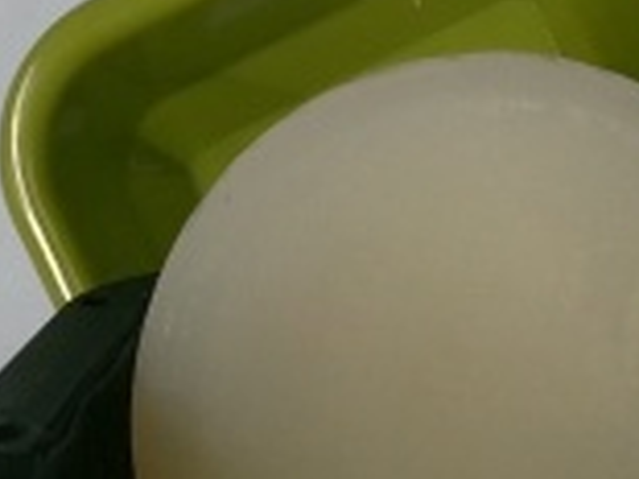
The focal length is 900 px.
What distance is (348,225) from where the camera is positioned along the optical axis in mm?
71

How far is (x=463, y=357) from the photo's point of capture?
68 millimetres

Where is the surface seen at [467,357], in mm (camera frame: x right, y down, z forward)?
(11, 9, 68)

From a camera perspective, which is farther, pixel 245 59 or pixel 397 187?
pixel 245 59

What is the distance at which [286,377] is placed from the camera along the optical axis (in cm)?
7.1

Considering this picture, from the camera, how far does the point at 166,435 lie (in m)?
0.075

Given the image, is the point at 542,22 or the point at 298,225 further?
the point at 542,22

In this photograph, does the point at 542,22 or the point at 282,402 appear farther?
the point at 542,22

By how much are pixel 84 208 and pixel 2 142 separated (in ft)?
0.042

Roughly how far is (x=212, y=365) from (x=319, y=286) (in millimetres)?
11

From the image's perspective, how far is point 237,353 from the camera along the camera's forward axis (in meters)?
0.072

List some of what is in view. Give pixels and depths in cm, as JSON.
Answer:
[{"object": "lime-green container", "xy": [335, 39], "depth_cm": 12.9}, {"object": "cream-white ball", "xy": [492, 398], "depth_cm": 6.7}]

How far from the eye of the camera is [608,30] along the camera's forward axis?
0.404ft

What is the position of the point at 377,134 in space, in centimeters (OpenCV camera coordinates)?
(0.5, -0.8, 7.2)

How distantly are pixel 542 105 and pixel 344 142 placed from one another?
1.6cm

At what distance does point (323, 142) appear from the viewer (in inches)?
2.91

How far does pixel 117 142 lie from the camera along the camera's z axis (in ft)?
0.416
